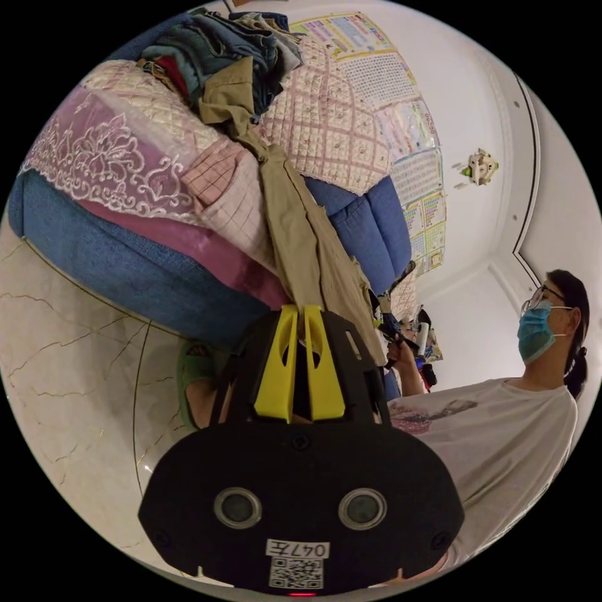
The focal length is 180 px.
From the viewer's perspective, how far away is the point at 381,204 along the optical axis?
53.66 inches

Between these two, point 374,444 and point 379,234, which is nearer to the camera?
point 374,444

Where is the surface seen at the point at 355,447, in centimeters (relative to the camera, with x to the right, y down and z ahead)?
(1.7, 4.5, 4.5)

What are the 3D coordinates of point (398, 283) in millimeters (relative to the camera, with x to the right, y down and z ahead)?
(1378, -354, 2350)

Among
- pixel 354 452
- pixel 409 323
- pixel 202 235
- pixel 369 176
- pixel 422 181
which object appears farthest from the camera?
pixel 409 323

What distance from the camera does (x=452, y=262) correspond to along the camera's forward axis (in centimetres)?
289.5

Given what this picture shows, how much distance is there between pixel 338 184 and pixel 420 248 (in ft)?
7.742

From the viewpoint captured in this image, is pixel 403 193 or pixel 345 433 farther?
pixel 403 193

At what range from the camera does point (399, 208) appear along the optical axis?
1.486 meters

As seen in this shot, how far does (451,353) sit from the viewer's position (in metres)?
3.142

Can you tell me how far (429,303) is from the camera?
12.223ft

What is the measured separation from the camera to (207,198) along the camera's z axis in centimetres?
20.2

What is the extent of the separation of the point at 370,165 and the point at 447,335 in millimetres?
4072

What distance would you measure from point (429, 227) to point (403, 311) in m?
1.580

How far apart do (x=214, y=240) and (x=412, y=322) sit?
3.980m

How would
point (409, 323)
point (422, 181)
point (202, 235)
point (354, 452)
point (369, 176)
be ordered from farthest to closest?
point (409, 323) → point (422, 181) → point (369, 176) → point (202, 235) → point (354, 452)

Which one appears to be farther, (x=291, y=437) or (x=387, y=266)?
(x=387, y=266)

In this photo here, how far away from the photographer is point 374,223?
1.449 meters

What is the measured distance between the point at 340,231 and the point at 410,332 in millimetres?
2841

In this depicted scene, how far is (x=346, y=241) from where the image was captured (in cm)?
143.4

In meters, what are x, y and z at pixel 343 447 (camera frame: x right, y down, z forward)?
(0.013, 0.045, 0.045)

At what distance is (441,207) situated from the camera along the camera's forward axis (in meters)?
1.843

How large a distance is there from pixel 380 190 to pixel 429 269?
8.813 feet
